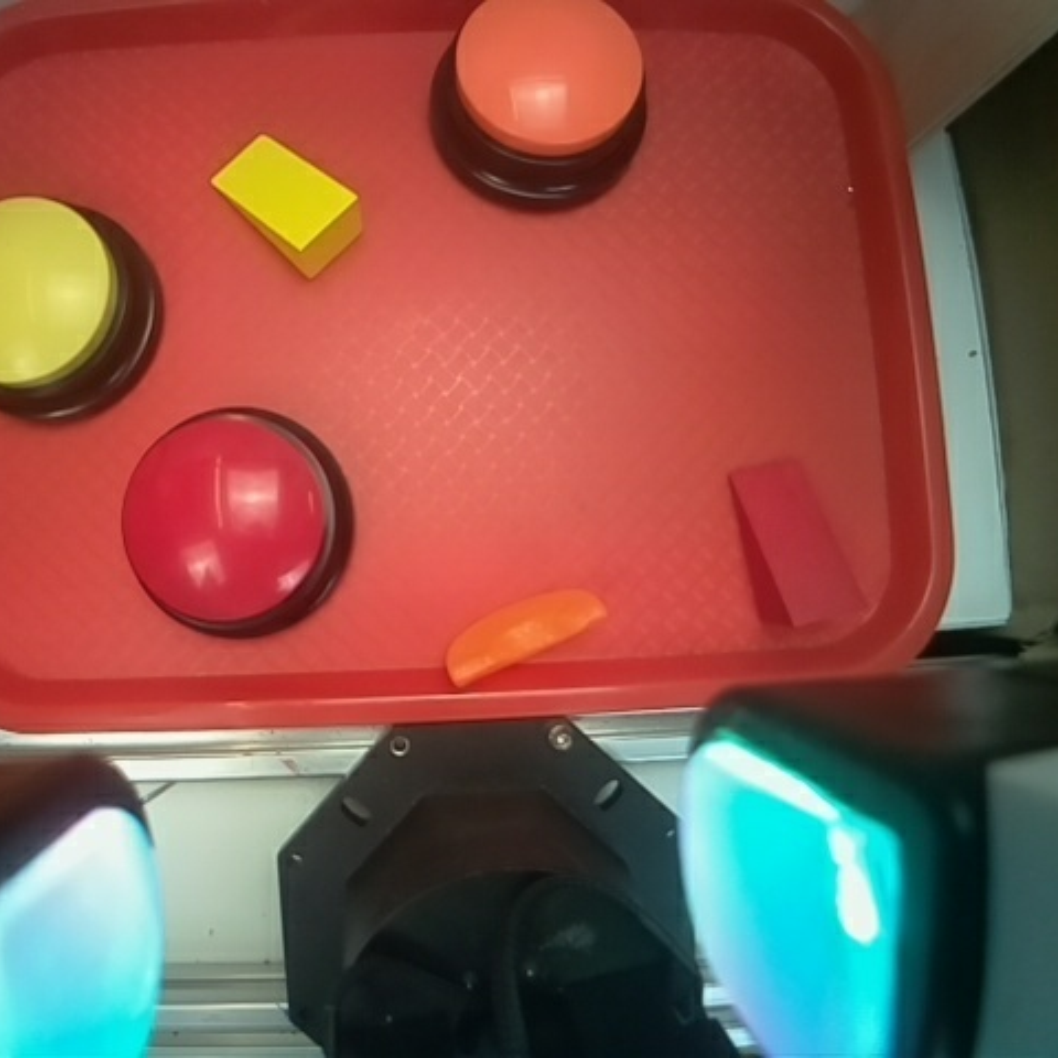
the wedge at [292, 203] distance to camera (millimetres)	285
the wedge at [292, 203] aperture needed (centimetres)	3
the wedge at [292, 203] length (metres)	0.06
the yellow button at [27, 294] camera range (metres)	0.27
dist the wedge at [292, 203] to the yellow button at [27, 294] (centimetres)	11
